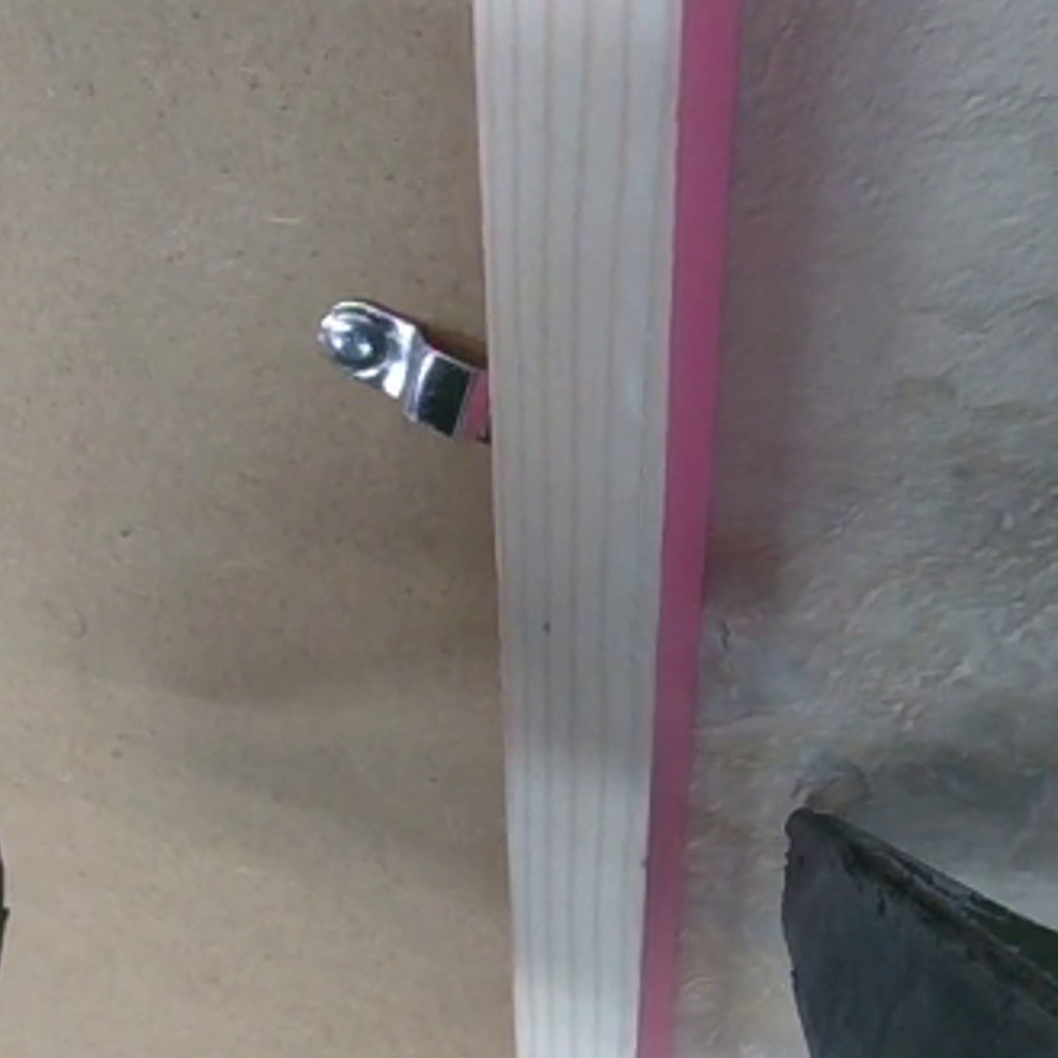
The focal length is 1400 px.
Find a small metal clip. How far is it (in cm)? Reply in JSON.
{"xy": [374, 342], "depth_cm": 12.8}
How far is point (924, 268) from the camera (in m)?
0.11
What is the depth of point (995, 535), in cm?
12.3
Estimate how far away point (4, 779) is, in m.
0.19
